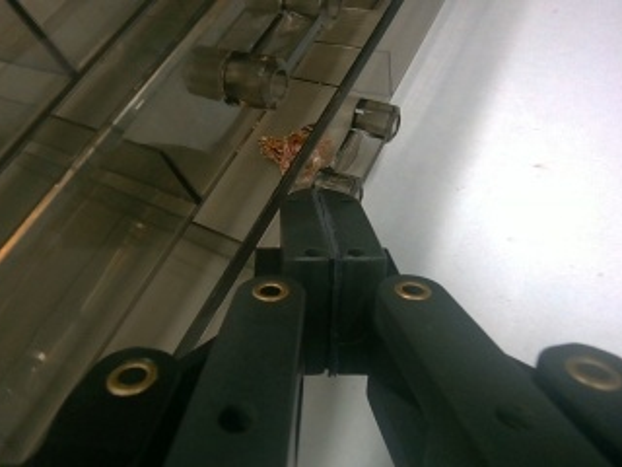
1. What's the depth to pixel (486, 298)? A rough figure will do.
roughly 4 in
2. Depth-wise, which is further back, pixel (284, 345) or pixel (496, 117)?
pixel (496, 117)
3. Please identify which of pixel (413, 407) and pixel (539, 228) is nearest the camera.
pixel (413, 407)
